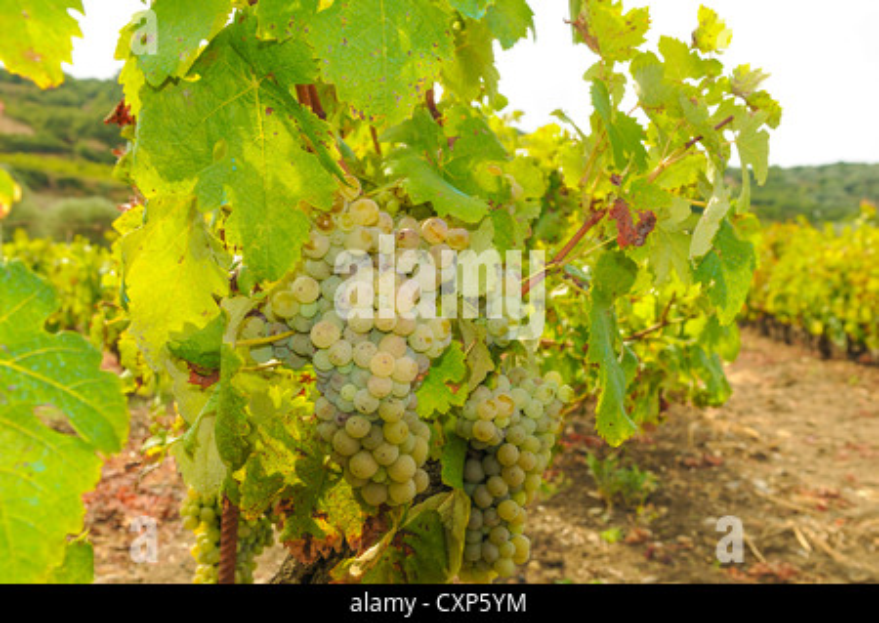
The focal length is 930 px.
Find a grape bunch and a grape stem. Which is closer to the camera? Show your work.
Grape bunch: pixel (368, 334), depth ~ 56.0 cm
Grape stem: pixel (565, 249), depth ~ 69.8 cm
Comparison: 56.0 < 69.8
Closer: grape bunch
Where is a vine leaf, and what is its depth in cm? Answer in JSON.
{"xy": [241, 145], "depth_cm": 53.5}
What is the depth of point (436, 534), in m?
0.669
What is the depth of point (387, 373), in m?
0.544
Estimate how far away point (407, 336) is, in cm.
56.4
